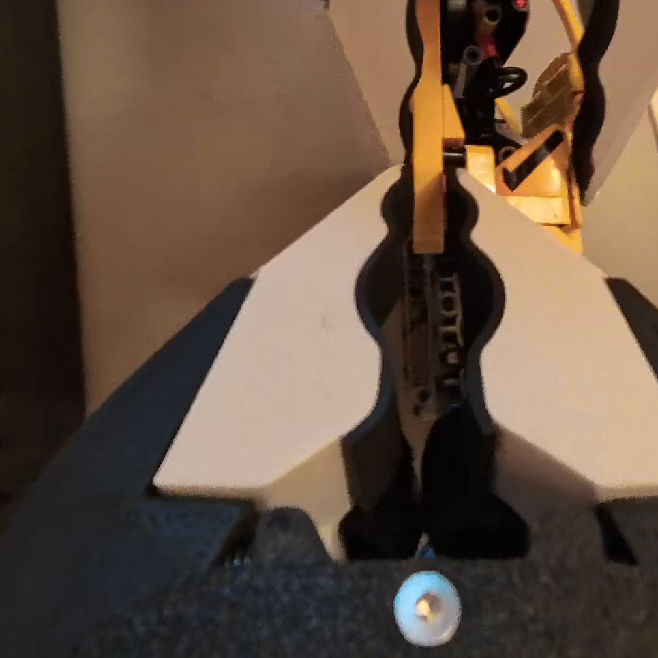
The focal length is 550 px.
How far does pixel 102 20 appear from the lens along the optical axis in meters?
0.28

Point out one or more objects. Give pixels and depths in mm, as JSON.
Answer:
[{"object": "model", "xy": [491, 28], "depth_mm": 165}]

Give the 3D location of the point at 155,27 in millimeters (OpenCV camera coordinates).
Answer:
(-85, -153, 275)

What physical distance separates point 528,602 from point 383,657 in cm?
1.3

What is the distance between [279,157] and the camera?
27.0 cm

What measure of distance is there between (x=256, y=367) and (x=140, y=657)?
36 millimetres

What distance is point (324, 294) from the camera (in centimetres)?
9.4

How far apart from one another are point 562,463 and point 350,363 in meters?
0.03

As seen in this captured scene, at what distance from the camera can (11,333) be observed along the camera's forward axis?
0.851ft

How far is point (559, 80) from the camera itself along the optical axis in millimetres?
171

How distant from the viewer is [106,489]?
2.91 inches

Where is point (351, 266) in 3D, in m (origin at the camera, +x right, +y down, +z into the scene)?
(0.005, -0.012, 0.098)

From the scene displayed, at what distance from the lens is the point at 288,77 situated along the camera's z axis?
0.886 ft

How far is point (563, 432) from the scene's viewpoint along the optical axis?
6.8 centimetres
